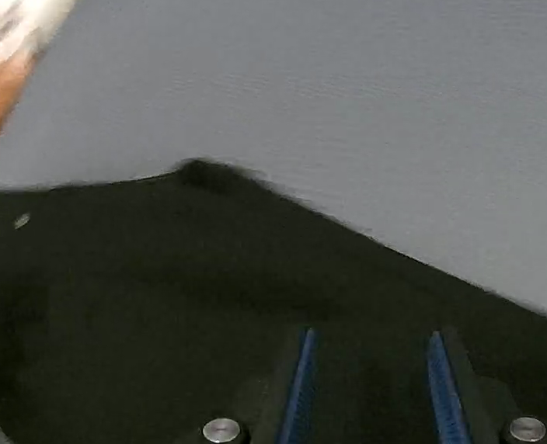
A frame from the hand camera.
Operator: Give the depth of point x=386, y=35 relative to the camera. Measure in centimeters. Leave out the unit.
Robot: 20.5
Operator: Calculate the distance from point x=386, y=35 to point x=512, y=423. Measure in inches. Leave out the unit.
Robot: 7.1
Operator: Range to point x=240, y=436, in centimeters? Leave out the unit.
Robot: 8.0
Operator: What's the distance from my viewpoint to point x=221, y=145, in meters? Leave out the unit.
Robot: 0.230
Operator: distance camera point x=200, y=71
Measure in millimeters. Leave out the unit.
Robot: 273
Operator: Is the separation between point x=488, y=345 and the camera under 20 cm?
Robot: yes
